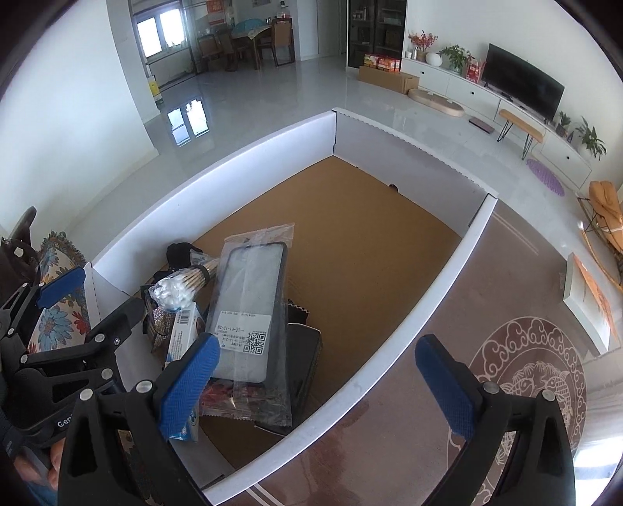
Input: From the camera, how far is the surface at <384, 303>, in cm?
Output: 29.4 cm
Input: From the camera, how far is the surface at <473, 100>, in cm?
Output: 159.8 cm
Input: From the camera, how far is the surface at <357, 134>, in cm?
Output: 37.6 cm
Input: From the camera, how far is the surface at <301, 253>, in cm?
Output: 33.6 cm
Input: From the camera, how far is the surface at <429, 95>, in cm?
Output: 182.9 cm
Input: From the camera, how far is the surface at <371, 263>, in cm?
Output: 32.4 cm
